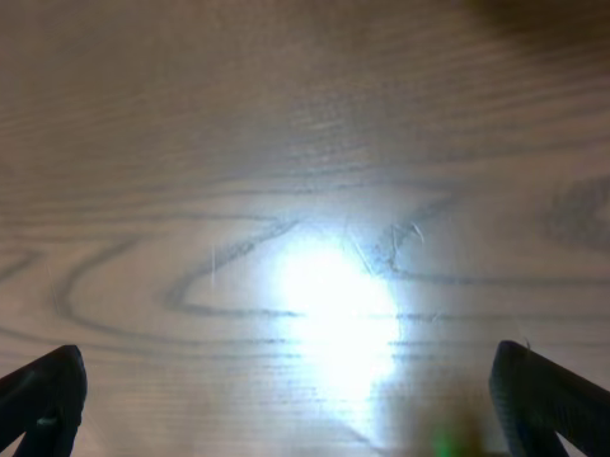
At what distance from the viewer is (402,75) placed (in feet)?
0.668

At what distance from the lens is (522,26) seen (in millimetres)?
187

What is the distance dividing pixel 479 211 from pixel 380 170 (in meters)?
0.055

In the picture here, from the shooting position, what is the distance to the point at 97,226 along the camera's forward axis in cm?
26.8

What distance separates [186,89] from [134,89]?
0.033 metres

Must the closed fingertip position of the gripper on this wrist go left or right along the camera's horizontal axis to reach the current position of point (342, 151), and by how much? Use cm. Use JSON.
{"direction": "right", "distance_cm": 2.5}

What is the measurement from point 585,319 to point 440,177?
4.23 inches

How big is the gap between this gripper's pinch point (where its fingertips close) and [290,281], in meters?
0.156

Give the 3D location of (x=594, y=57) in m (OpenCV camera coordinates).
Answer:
(0.127, -0.075, 0.186)

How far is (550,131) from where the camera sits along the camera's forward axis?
0.198 meters

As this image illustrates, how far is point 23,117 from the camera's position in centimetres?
25.4

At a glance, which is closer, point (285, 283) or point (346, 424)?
point (285, 283)

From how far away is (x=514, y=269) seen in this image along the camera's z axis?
0.727 ft

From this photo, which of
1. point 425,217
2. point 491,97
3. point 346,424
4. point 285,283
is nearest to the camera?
point 491,97

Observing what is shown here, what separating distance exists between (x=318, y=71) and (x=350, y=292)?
12.4cm

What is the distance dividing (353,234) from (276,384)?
120mm

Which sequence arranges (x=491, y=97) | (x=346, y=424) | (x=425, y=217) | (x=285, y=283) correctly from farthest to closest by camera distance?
(x=346, y=424) > (x=285, y=283) > (x=425, y=217) > (x=491, y=97)

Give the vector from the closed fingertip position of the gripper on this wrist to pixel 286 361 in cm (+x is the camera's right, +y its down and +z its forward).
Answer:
(-0.7, 5.2, 17.5)

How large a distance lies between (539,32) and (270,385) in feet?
0.818

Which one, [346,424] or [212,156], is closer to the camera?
[212,156]

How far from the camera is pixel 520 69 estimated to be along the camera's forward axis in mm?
193

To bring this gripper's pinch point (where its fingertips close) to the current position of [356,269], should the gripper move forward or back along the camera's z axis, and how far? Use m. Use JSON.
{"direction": "forward", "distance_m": 0.145}

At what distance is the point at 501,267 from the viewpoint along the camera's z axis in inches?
8.76

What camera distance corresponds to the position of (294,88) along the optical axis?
0.215 metres

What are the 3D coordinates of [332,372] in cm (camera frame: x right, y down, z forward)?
(1.7, 9.2, 26.5)

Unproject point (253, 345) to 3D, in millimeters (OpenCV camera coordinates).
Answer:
(-34, 78, 271)

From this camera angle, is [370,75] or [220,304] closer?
[370,75]
